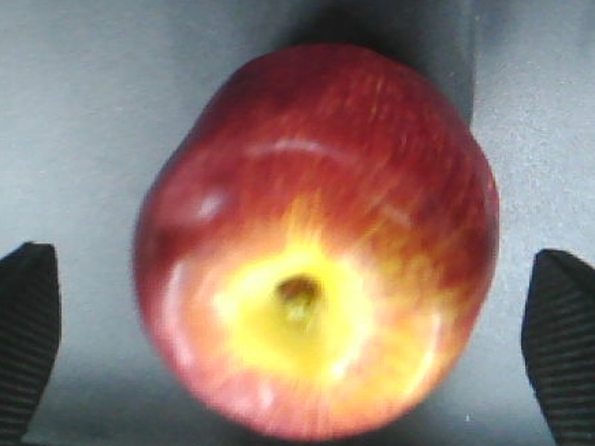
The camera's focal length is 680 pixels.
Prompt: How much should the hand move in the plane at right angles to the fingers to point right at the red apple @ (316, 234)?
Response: right: 0.2 cm / up: 1.3 cm

